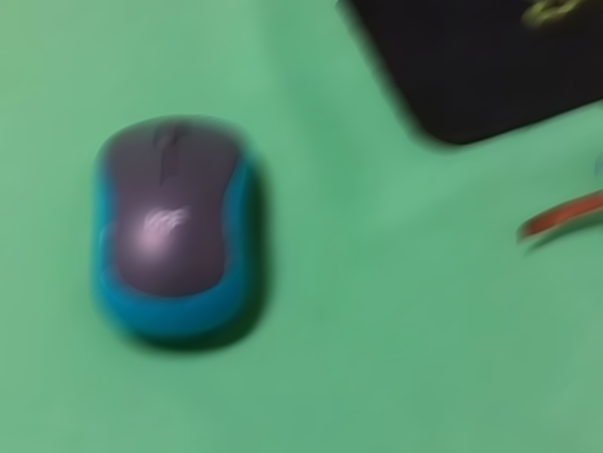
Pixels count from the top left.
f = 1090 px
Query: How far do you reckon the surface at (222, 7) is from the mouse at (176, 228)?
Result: Taking depth into account, the surface at (222, 7) and the mouse at (176, 228) are 146 mm apart.
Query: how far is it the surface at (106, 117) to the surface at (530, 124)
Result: The surface at (530, 124) lies at a distance from the surface at (106, 117) of about 175 mm.
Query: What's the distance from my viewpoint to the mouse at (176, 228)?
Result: From the look of it, the mouse at (176, 228) is 375 mm from the camera.
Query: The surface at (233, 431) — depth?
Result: From the lens, the surface at (233, 431) is about 374 mm away.
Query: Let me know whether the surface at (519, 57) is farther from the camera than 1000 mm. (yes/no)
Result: No.
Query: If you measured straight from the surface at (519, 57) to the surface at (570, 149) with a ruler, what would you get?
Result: In the real scene, the surface at (519, 57) and the surface at (570, 149) are separated by 50 mm, point to point.
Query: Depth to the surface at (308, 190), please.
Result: The surface at (308, 190) lies at roughly 430 mm from the camera.
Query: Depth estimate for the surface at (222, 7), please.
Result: The picture puts the surface at (222, 7) at a depth of 484 mm.
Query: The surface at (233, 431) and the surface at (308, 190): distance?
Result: Taking depth into account, the surface at (233, 431) and the surface at (308, 190) are 105 mm apart.
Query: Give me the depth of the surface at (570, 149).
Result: The camera is separated from the surface at (570, 149) by 444 mm.
